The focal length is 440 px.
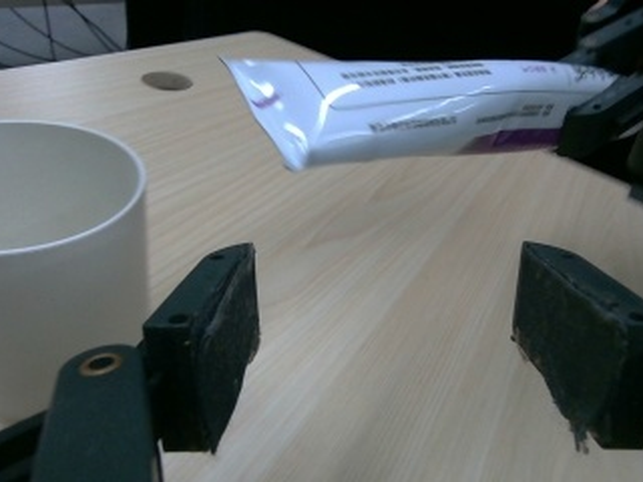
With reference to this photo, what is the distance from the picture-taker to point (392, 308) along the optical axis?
0.868ft

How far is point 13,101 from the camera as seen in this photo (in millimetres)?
371

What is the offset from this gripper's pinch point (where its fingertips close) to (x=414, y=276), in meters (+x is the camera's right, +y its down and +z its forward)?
(0.045, 0.016, 0.178)

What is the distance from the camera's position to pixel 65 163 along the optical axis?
0.596 feet

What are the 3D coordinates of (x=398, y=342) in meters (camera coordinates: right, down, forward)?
(0.044, 0.058, 0.245)

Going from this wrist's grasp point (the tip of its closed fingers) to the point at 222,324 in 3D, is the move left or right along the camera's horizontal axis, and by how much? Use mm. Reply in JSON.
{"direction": "left", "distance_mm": 35}

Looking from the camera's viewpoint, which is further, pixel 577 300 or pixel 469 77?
pixel 469 77

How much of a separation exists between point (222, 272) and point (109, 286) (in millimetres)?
87

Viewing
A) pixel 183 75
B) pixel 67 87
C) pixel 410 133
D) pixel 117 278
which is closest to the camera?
pixel 410 133

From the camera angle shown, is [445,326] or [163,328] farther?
[445,326]

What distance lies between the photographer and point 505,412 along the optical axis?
0.220m

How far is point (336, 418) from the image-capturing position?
8.02 inches

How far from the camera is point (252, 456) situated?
0.185 metres

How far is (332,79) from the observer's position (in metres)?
0.127

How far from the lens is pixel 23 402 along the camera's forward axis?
173mm

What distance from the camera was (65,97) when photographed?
0.393 metres

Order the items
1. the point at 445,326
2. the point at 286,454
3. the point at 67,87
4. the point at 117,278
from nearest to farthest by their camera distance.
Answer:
the point at 117,278 < the point at 286,454 < the point at 445,326 < the point at 67,87

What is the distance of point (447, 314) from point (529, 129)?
0.141m

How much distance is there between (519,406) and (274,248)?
17.2 centimetres

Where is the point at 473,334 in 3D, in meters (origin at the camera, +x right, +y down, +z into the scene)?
(0.093, 0.057, 0.259)

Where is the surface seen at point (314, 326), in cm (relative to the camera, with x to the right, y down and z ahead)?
(-0.3, 4.7, 24.4)

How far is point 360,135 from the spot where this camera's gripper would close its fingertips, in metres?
0.040

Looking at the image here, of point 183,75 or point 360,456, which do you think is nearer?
point 360,456

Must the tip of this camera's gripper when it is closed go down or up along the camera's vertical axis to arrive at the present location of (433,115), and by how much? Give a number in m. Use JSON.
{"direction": "up", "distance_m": 0.046}

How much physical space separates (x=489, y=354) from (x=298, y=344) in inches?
4.41

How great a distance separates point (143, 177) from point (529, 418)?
215 mm

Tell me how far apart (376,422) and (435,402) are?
0.113 ft
